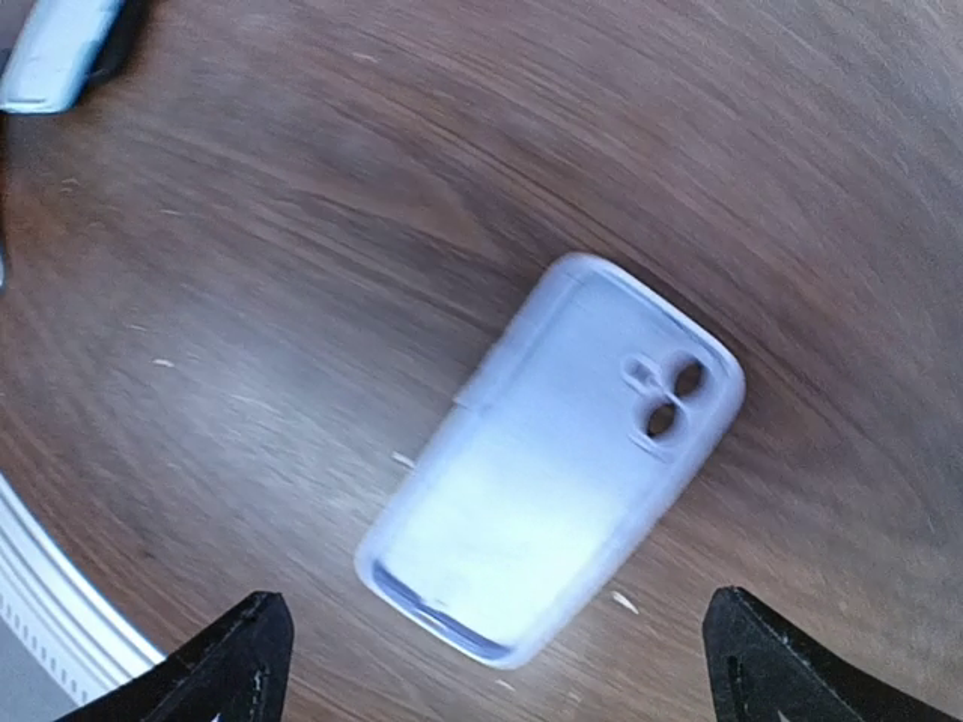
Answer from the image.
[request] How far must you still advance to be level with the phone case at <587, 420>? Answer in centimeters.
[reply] 9.2 cm from the fingertips.
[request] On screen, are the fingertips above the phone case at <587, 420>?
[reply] No.
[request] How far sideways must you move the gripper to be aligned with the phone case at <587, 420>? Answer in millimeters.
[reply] It comes to 33 mm right.
